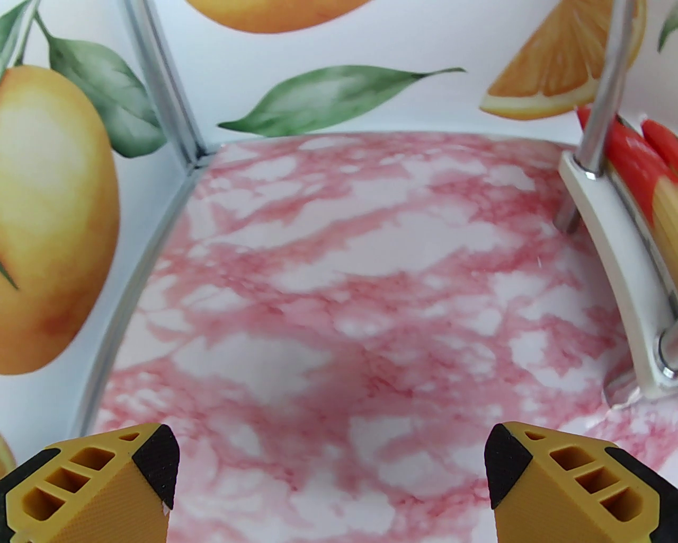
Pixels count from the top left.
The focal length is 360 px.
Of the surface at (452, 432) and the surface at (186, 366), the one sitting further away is the surface at (186, 366).
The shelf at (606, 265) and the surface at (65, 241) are 44.5 cm apart.
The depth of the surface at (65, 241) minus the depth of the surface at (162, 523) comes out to 20.1 cm.
